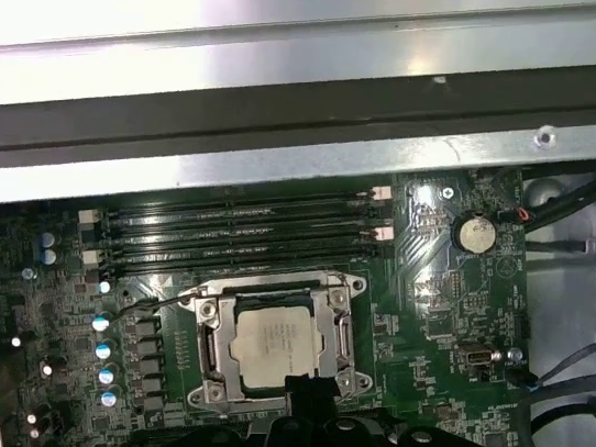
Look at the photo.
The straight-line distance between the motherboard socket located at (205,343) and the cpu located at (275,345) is 4cm.
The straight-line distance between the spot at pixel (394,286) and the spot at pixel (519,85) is 17cm.
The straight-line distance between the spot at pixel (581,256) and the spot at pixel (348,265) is 15cm.
